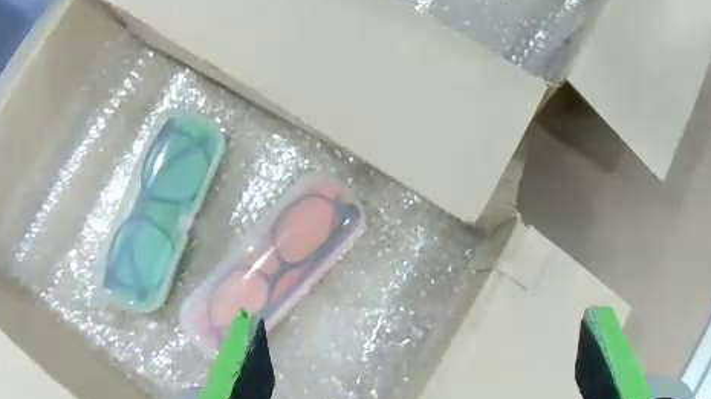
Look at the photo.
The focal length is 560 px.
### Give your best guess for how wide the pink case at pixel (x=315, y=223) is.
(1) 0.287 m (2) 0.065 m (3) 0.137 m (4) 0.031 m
(2)

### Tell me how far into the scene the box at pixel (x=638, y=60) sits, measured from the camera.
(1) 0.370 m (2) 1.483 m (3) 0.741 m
(1)

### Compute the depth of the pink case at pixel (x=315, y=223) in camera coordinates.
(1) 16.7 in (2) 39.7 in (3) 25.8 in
(1)

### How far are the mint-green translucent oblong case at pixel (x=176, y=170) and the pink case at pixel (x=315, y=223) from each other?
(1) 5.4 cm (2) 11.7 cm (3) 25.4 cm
(2)

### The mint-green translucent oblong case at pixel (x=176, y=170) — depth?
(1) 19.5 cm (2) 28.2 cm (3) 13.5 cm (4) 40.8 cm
(4)

